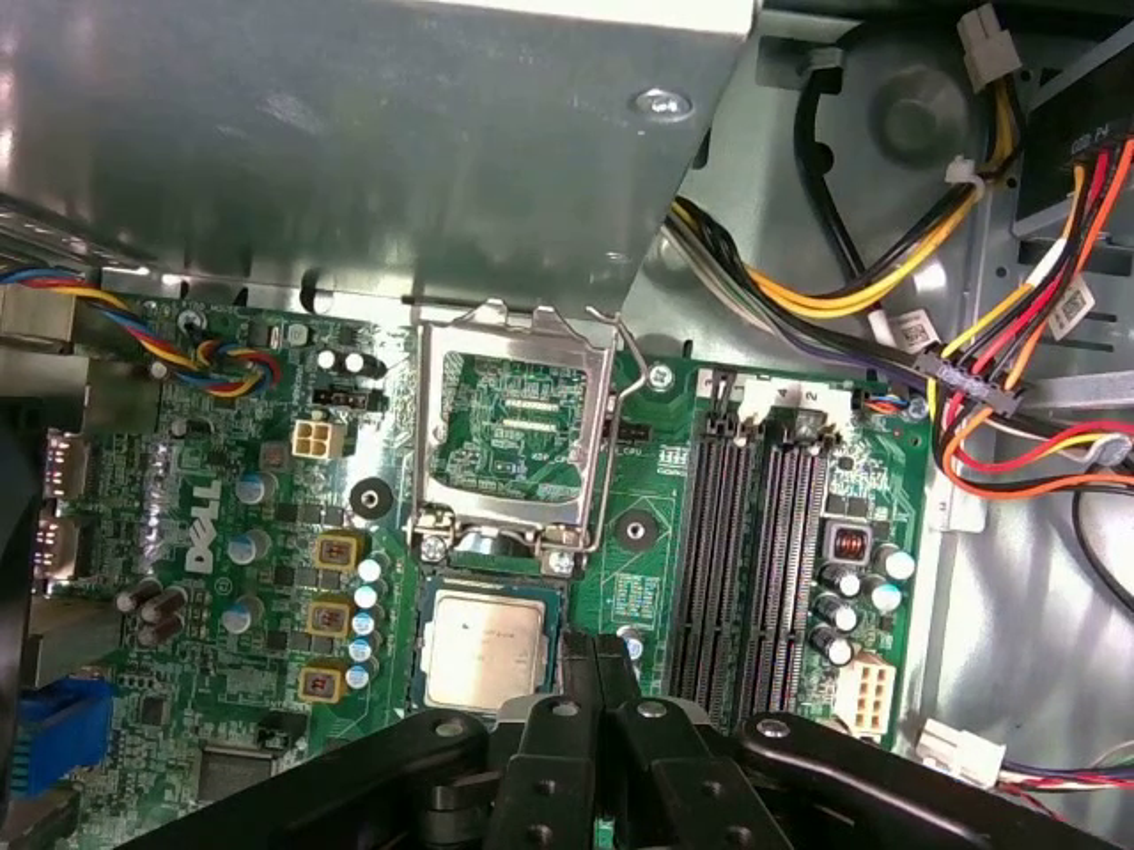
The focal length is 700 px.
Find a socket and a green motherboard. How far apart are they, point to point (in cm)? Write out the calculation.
Socket: at (489, 652), depth ≈ 19.3 cm
Green motherboard: at (268, 516), depth ≈ 20.0 cm
Gap across the image ≈ 7.4 cm
Depth gap = 20.0 - 19.3 = 0.7 cm
Distance = sqrt(gap across the image^2 + depth gap^2) = sqrt(7.4^2 + 0.7^2) = 7.4 cm
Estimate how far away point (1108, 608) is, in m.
0.21
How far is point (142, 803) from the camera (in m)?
0.20
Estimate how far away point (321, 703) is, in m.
0.20
